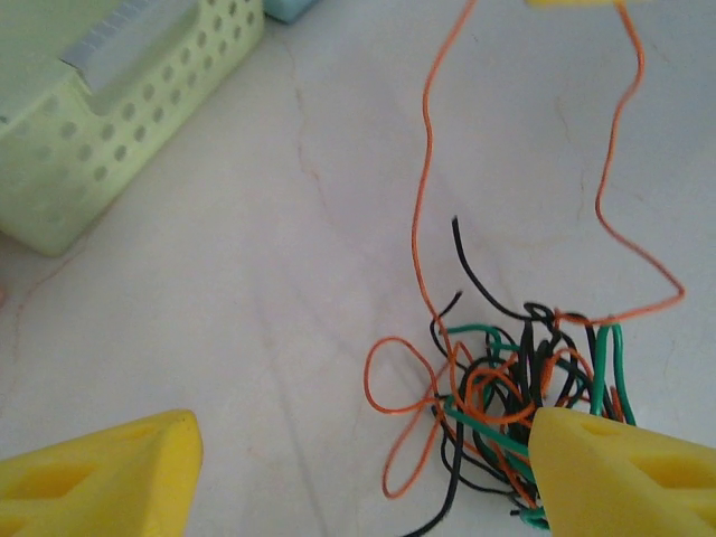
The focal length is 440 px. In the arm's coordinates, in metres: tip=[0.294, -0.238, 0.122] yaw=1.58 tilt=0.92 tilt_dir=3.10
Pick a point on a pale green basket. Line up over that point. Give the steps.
Pale green basket: pixel (75, 142)
Where the gripper would land: (350, 460)
Error right in the image: about -0.119 m
Error up in the image: about 0.119 m
Image right, in the arm's axes = (cos(yaw), sin(yaw)) = (cos(1.58), sin(1.58)) = (-0.009, 1.000)
Image up, in the arm's axes = (-sin(yaw), cos(yaw)) = (-1.000, -0.009)
Move = error right * image right + error up * image up = -0.119 * (-0.009, 1.000) + 0.119 * (-1.000, -0.009) = (-0.118, -0.120) m
New position = tip + move = (0.294, -0.238) + (-0.118, -0.120) = (0.176, -0.358) m
Distance to move = sqrt((-0.118)^2 + (-0.120)^2) = 0.168 m
Already lined up (within 0.02 m)? 0.168 >= 0.02, so no
